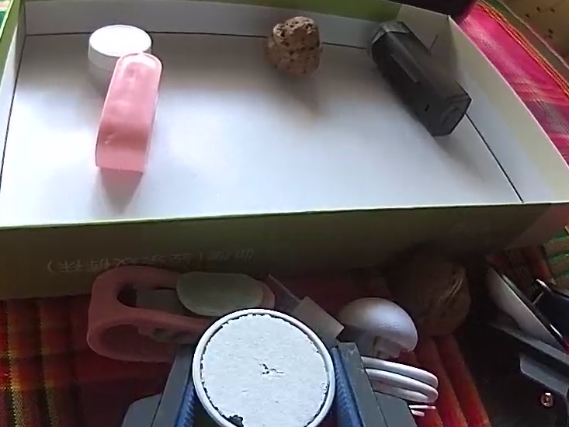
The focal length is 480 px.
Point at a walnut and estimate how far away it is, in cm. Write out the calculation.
Location: (295, 44)
Endpoints: (265, 50), (321, 44)
Apparent span = √((321 - 265)² + (50 - 44)²) = 56 px
True span ≈ 2.6 cm
Depth = focal length · true span / apparent span = 480 · 2.6 / 56 = 22.3 cm
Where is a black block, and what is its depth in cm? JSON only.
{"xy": [418, 85], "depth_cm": 22.5}
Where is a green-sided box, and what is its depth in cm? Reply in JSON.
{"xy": [266, 244], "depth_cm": 13.7}
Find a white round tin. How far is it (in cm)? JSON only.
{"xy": [119, 46], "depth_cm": 17.7}
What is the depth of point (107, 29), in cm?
18.3
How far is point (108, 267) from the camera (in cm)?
12.4
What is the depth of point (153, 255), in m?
0.126
